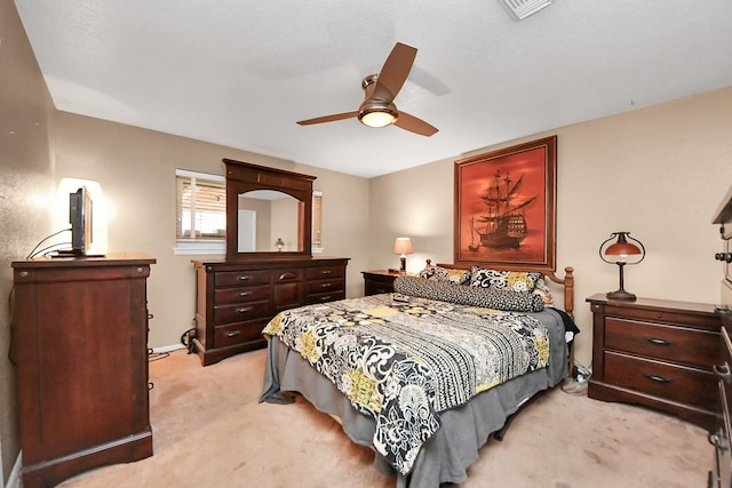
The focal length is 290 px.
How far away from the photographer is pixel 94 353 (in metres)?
1.61

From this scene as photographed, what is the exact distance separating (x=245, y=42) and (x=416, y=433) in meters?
2.40

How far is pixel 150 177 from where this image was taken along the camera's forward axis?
332 centimetres

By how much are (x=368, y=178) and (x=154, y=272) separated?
3.58 m

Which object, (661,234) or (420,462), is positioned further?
(661,234)

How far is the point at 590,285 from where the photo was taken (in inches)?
116

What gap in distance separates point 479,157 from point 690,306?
241 cm

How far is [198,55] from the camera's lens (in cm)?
198

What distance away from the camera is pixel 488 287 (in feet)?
10.1

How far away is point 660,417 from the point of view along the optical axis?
217cm

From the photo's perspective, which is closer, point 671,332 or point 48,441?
point 48,441

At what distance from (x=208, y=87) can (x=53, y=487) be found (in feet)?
8.84

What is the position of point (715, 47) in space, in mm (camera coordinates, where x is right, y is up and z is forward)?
(2192, 1234, 1844)

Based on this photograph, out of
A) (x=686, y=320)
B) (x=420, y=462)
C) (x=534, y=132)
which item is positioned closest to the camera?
(x=420, y=462)

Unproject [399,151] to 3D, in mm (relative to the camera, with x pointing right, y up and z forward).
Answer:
(453, 1245, 3949)

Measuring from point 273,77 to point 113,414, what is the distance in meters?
2.41

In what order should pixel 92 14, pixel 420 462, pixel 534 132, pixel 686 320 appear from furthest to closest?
pixel 534 132 > pixel 686 320 > pixel 92 14 > pixel 420 462

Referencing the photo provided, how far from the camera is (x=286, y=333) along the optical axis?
91.7 inches

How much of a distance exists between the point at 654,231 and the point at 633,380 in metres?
1.29

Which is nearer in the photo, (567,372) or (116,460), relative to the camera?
(116,460)

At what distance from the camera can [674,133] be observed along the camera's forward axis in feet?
8.21

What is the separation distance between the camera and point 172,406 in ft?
7.59

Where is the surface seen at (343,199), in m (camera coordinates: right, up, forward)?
(-0.39, 0.77, 5.10)
